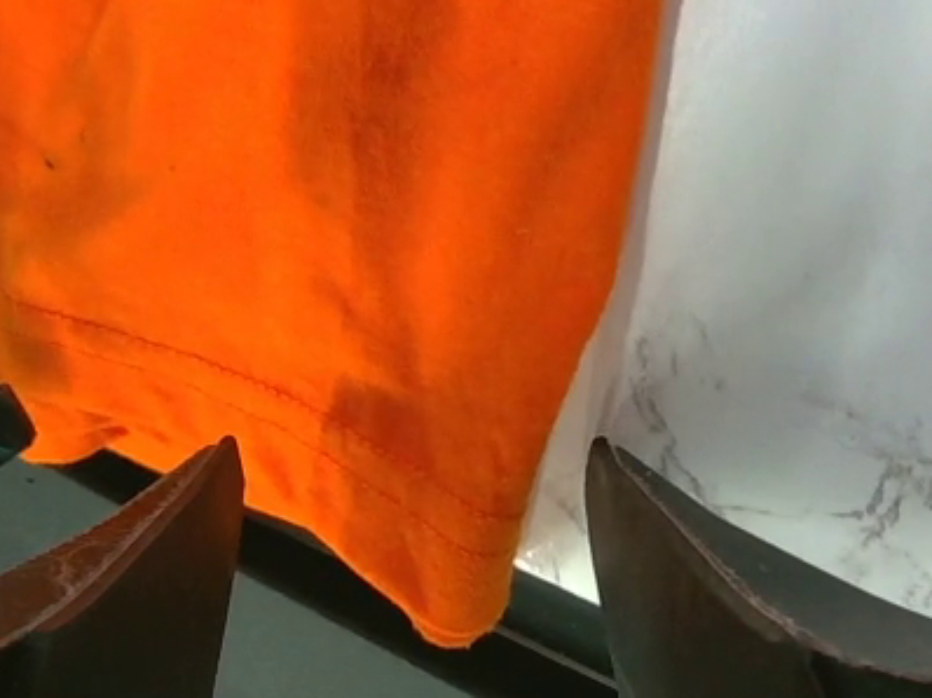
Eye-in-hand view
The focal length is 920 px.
The fingertips would draw even with the orange cloth at (x=296, y=45) after a forward move of 4.0 centimeters.
In the left-right direction, the orange cloth at (x=296, y=45) is displaced from the claw by 1.7 centimeters left.
